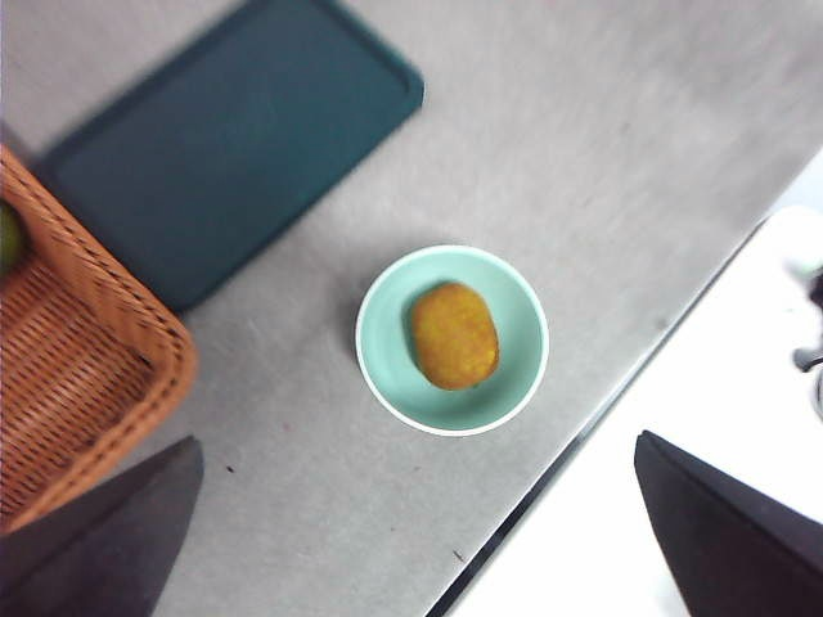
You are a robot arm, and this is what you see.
Prompt: From the end effector's own viewpoint, up or down to point at the plate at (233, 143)? Tell me briefly.
Response: Up, toward the plate.

Prompt: Still short of the mint-green bowl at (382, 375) after the jaws advance 0.5 m straight ahead? Answer yes or no.
Response: No

Prompt: Question for the scene: gripper goes 0.1 m ahead in its facing direction — is the orange-brown fruit still beyond it? Answer yes or no.
Response: Yes

Prompt: how much further forward from the jaw tips to the plate
Tell me briefly.
Response: Around 0.35 m to go.

Prompt: To center the gripper on the orange-brown fruit, go left or right? Tell me briefly.
Response: Easy: right.

Prompt: Is the mint-green bowl sitting left or right of the fingertips? Tell me briefly.
Response: Left, judging by the image.

Prompt: How far is the plate laterally from where the fingertips are? Tell me briefly.
Response: Looks like 0.14 m left.

